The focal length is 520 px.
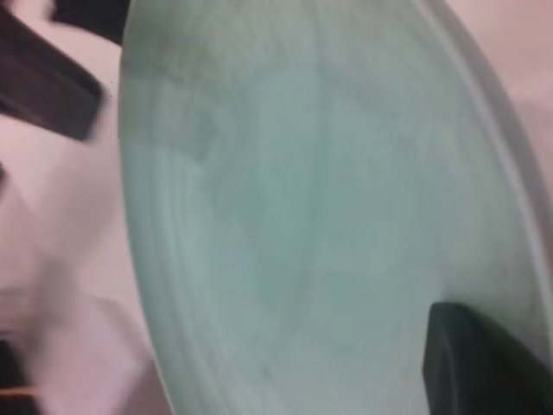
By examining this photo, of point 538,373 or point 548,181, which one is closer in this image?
point 538,373

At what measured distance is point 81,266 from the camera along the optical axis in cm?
51.5

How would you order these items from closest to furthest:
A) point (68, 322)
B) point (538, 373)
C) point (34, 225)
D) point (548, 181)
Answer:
point (538, 373)
point (548, 181)
point (68, 322)
point (34, 225)

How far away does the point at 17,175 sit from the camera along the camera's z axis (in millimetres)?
615

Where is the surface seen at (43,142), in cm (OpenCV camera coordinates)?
(-25.4, -7.8, 59.1)

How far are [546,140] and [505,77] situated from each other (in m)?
0.044

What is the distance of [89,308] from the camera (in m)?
0.498

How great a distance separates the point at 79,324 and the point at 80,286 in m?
0.036

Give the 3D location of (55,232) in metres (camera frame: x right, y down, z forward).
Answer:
(-0.224, 0.021, 0.550)

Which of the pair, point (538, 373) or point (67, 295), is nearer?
point (538, 373)

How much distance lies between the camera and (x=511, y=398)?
0.086 metres

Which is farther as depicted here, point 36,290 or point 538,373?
point 36,290

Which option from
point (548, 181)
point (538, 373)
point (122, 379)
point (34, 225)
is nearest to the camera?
point (538, 373)

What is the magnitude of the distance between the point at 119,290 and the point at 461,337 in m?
0.411

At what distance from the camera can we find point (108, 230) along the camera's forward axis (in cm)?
49.8

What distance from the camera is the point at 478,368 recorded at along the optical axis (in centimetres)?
9.5

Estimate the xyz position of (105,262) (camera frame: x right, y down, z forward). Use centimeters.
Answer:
(-15.5, 4.7, 49.3)

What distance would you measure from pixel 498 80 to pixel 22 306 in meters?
0.510

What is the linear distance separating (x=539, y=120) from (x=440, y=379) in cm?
22.2

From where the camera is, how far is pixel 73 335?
1.663ft

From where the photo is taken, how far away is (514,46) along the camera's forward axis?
29.7 centimetres

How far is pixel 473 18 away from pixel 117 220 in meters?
0.342

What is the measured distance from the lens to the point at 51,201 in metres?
0.565
